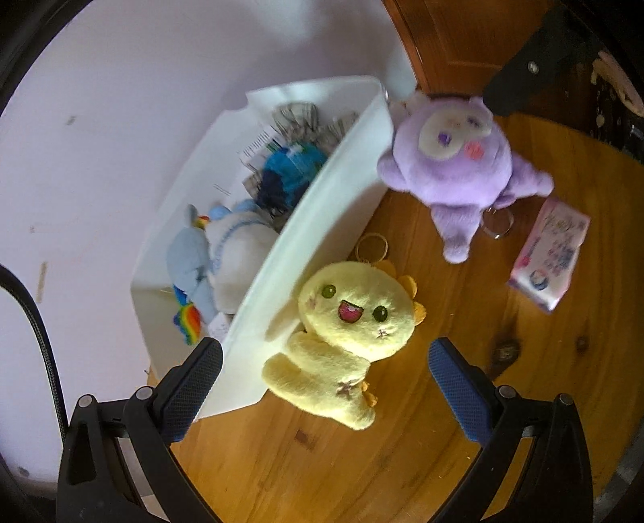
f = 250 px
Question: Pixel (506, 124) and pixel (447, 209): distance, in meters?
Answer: 0.133 meters

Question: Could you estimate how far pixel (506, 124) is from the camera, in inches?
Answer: 5.9 inches

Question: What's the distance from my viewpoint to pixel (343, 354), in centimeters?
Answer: 13.8 centimeters

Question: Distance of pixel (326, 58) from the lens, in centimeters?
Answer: 42.2 centimeters

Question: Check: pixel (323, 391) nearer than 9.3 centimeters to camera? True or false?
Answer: false

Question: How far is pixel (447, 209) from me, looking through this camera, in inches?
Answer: 5.3 inches

